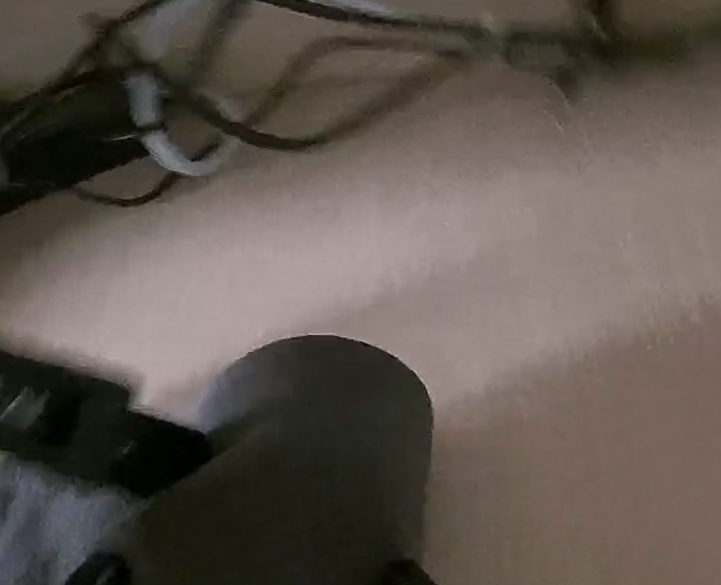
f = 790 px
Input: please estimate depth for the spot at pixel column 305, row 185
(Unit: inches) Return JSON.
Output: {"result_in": 12.9}
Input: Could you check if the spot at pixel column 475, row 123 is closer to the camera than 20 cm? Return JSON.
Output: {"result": false}
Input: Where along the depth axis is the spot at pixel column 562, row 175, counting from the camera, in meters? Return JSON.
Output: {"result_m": 0.307}
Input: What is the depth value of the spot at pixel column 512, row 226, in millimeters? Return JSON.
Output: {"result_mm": 288}
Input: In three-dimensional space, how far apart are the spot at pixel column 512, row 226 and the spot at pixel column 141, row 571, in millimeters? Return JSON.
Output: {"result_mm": 208}
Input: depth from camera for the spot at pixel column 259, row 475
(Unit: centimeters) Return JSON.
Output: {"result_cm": 13.2}
